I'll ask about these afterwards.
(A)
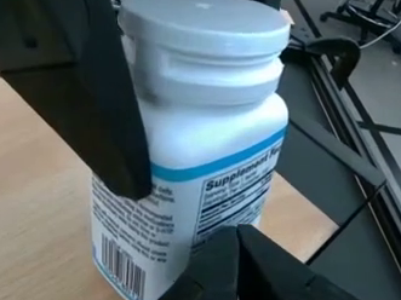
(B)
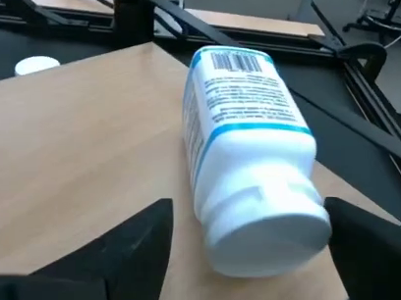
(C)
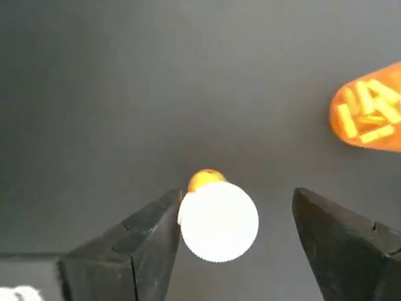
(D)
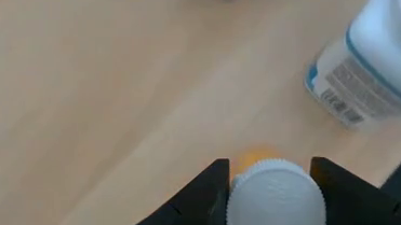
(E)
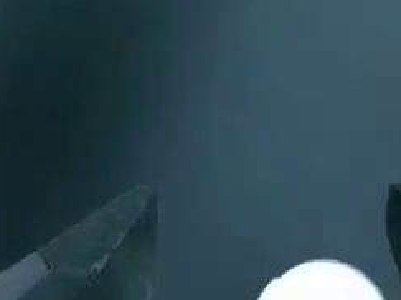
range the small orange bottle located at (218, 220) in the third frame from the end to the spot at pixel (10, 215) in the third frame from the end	12.6 cm
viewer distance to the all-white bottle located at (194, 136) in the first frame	8.4 cm
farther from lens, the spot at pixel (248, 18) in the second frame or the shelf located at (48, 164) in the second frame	The spot at pixel (248, 18) in the second frame
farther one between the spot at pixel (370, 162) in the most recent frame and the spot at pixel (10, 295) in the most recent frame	The spot at pixel (370, 162) in the most recent frame
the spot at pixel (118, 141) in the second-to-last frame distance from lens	15.5 cm
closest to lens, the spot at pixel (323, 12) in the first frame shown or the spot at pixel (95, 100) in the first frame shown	The spot at pixel (95, 100) in the first frame shown
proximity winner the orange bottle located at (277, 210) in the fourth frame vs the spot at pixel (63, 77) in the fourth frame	The orange bottle located at (277, 210) in the fourth frame
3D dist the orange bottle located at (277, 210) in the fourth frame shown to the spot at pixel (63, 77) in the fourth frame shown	11.6 cm
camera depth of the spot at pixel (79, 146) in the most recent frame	28.3 cm
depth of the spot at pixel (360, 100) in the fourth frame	12.0 cm
